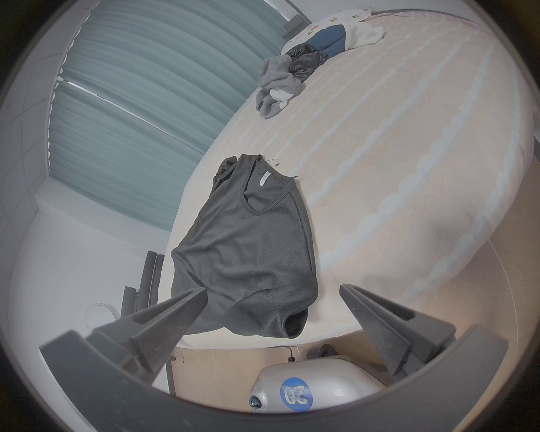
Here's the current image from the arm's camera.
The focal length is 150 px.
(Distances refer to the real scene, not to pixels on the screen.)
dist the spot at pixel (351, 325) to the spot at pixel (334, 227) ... 105 mm
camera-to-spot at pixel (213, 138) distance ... 1451 mm
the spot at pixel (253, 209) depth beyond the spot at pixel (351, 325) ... 162 mm
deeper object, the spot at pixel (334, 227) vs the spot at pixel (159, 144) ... The spot at pixel (159, 144)
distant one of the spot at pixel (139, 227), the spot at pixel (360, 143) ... The spot at pixel (139, 227)
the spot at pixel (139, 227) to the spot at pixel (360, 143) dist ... 2954 mm
